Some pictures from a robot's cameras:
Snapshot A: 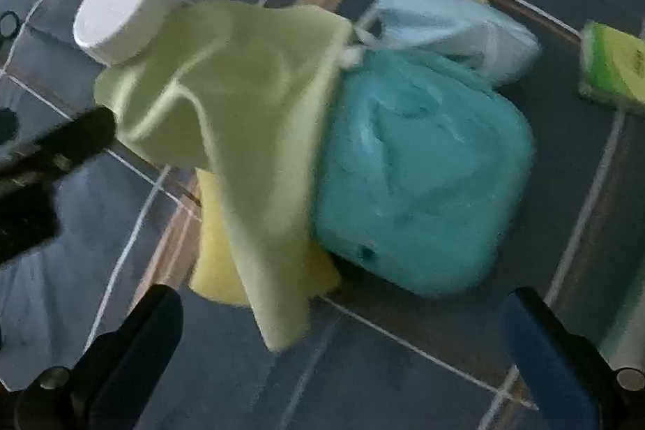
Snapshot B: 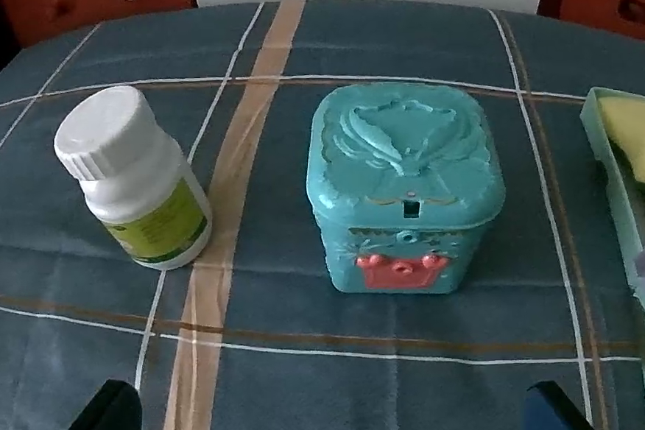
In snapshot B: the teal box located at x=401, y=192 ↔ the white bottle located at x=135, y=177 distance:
0.121 metres
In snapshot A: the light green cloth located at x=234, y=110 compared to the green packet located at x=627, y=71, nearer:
the light green cloth
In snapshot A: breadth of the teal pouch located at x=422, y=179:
0.077 metres
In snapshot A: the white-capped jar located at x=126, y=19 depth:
0.162 metres
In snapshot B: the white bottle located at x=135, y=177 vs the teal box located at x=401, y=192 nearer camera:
the teal box
